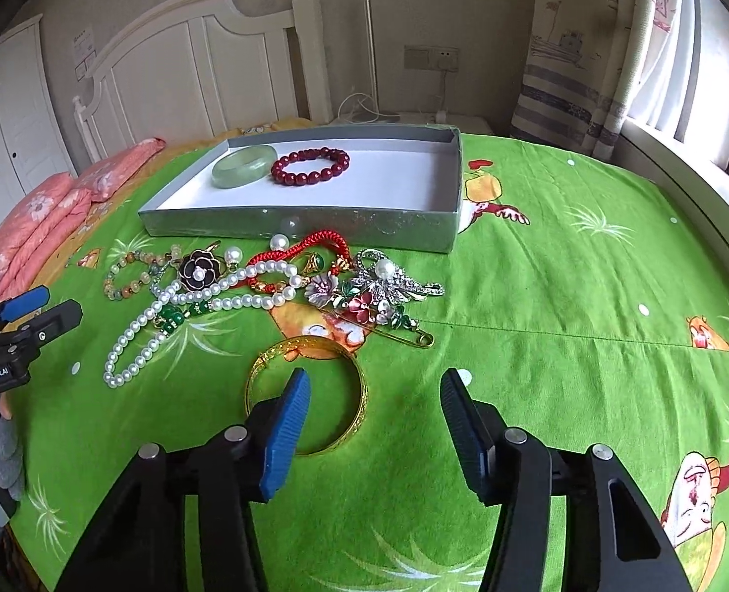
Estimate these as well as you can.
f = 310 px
From where this photo was taken, how far away is the spot at [259, 212]?
200 millimeters
What is the distance between the spot at [208, 134] and the spot at [383, 158], measured point to point?
1148 millimeters
How far off is the spot at [545, 277] from whoever took this picture?
172 millimeters
Estimate the camera's range to the spot at [247, 466].
66 millimeters
Find out if the spot at [208, 134] is farther than 740 millimeters from the camera
yes
If I'm looking through this camera, how far away is the spot at [383, 158]?
295 millimeters
Estimate the true distance between the spot at [259, 212] and the spot at [247, 466].
174 millimeters
Along the viewing direction, how far away is the spot at [408, 327]?
156 millimeters
